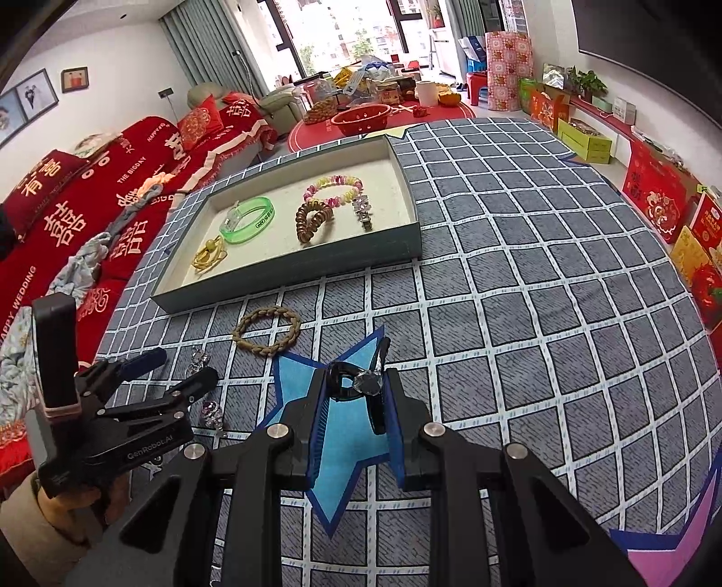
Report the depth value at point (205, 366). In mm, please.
211

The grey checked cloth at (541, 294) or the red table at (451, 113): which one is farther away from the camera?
red table

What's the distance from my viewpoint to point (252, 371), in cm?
20

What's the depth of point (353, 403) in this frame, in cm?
16

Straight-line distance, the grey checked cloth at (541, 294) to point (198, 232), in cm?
41

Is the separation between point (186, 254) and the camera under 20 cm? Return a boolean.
false

